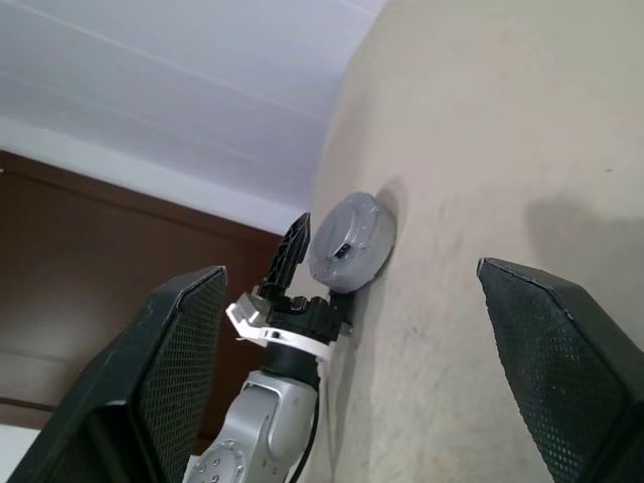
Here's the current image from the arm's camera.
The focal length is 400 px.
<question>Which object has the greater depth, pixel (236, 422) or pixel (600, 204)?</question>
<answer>Pixel (236, 422)</answer>
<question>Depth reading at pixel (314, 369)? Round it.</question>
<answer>32 centimetres</answer>
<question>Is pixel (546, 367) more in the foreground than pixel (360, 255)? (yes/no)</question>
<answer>Yes</answer>
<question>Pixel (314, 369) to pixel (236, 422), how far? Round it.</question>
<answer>7 centimetres</answer>
